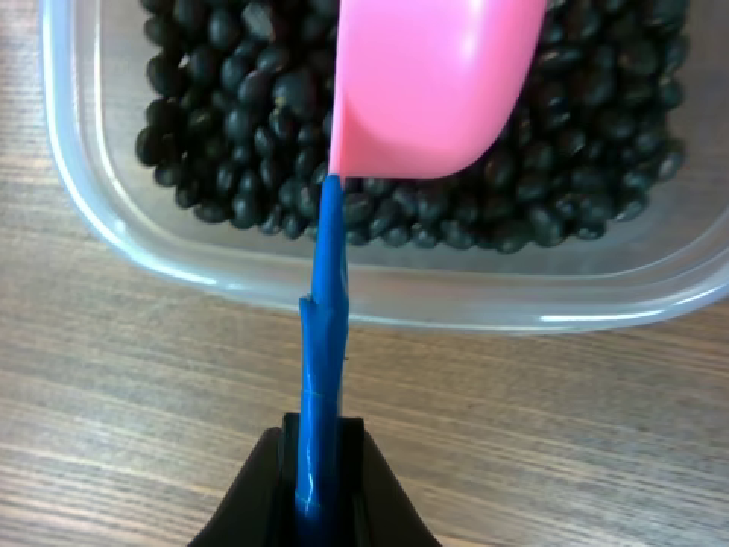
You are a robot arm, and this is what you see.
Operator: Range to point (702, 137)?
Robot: 160 mm
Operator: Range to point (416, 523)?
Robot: 62 mm
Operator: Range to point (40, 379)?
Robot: 201 mm
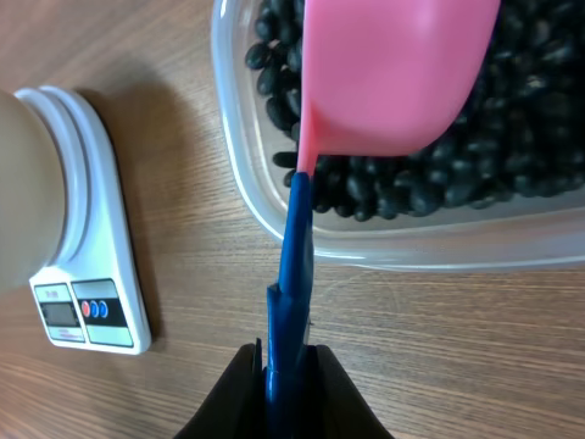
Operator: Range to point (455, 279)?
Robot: 174 mm
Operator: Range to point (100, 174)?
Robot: 282 mm
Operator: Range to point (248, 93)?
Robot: 140 mm
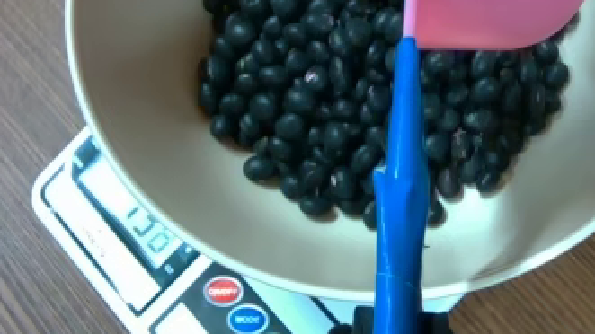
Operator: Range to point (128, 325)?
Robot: 236 mm
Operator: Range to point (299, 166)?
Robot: 201 mm
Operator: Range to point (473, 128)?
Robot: 185 mm
